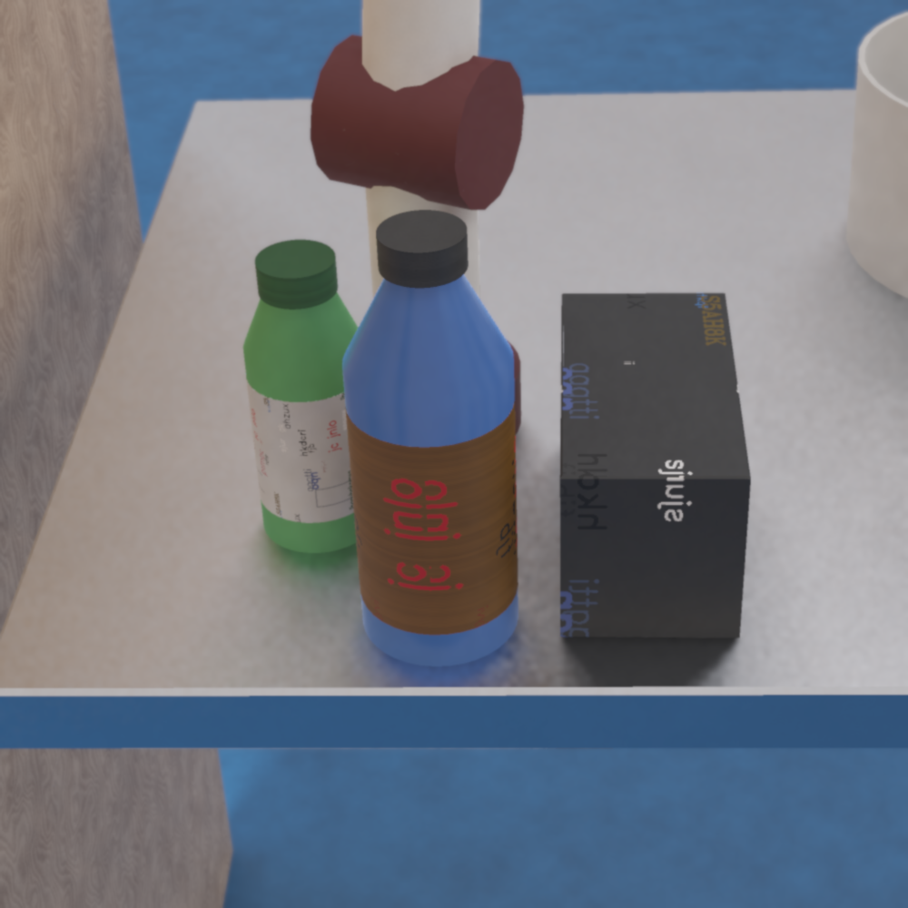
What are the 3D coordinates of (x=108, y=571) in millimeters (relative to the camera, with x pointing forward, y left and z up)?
(721, 136, -46)

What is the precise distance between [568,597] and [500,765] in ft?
2.960

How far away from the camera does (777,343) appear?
2.770 ft

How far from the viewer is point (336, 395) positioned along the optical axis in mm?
689

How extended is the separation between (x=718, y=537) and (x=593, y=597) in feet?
0.170

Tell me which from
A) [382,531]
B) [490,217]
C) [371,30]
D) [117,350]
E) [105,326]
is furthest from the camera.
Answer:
[105,326]

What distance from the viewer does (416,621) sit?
0.657 m

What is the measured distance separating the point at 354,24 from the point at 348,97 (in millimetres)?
2302

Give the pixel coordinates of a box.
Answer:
[651,468]

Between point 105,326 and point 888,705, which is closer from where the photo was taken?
point 888,705

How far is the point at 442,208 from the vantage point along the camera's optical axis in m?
0.715

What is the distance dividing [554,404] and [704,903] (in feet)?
2.377

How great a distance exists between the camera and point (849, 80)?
2681 millimetres

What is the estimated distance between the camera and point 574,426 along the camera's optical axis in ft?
2.174

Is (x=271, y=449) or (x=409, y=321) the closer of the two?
(x=409, y=321)

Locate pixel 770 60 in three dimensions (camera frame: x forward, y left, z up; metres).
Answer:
(2.751, -0.475, 0.591)

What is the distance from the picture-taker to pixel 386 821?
1.497m

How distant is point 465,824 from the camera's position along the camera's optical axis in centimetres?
149.1
